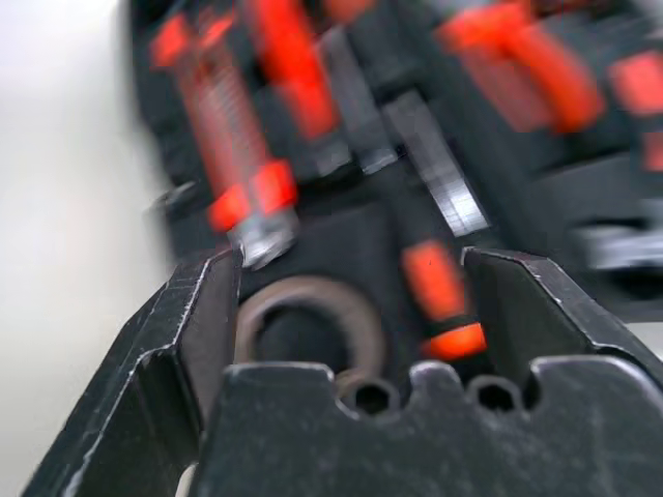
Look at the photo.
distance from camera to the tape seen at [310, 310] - 15.6 centimeters
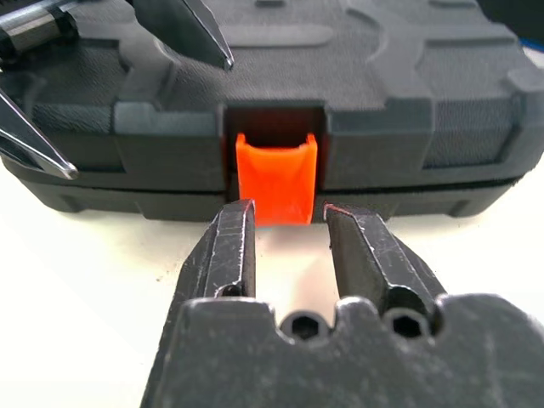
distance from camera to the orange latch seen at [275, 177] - 10.4 centimeters
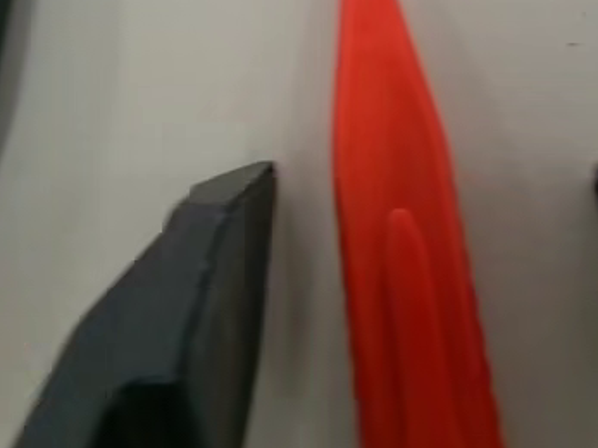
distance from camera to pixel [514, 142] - 10.1 centimeters
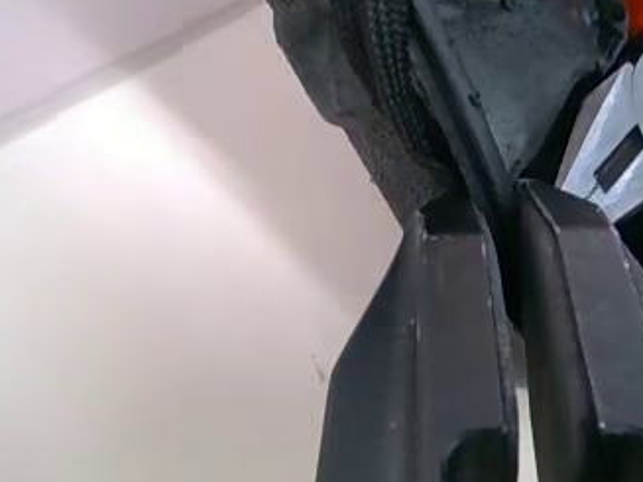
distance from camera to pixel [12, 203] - 16.9 centimeters
